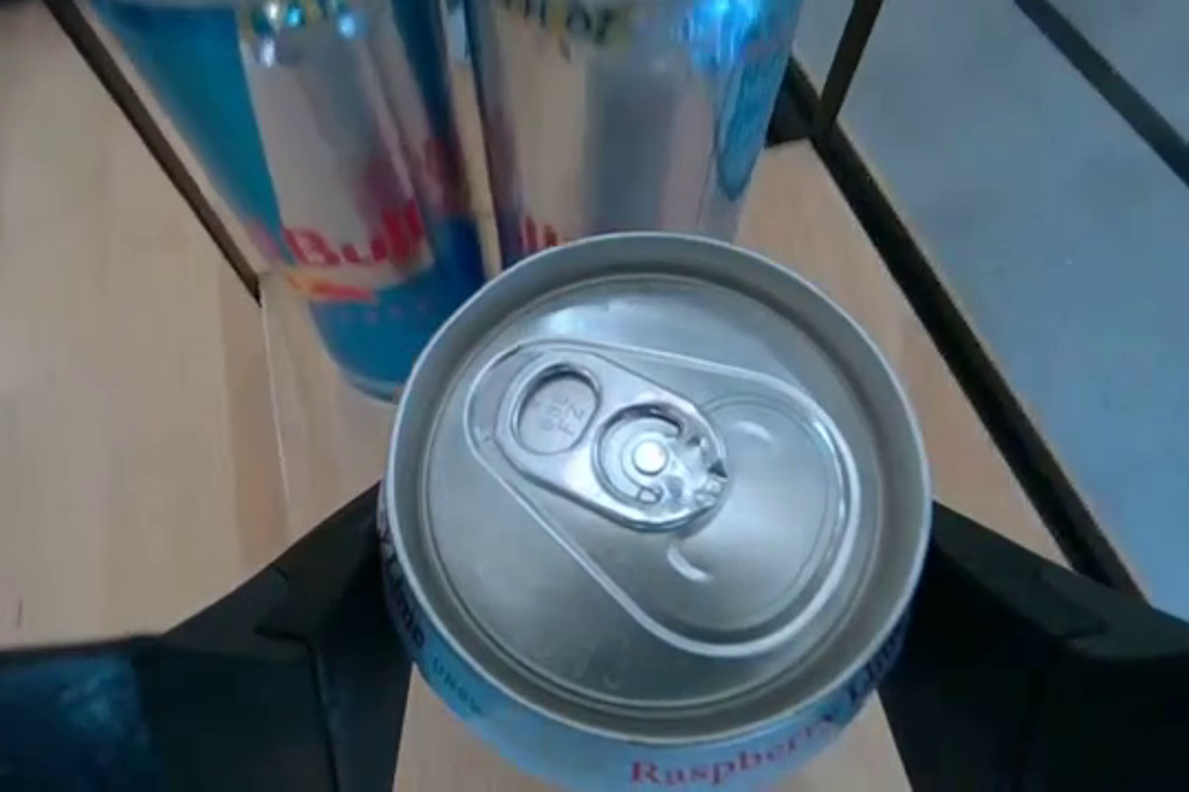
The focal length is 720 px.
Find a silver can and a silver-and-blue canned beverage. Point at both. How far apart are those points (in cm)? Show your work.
Silver can: pixel (657, 491), depth ≈ 7.6 cm
Silver-and-blue canned beverage: pixel (300, 86), depth ≈ 10.8 cm
Offset across the image ≈ 7.6 cm
Depth offset = 10.8 - 7.6 = 3.2 cm
Straight-line distance = √(offset across the image² + depth offset²) = √(7.6² + 3.2²) = 8.2 cm
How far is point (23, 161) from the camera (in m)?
0.329
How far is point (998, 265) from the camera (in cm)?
121.6
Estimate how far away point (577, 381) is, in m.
0.082
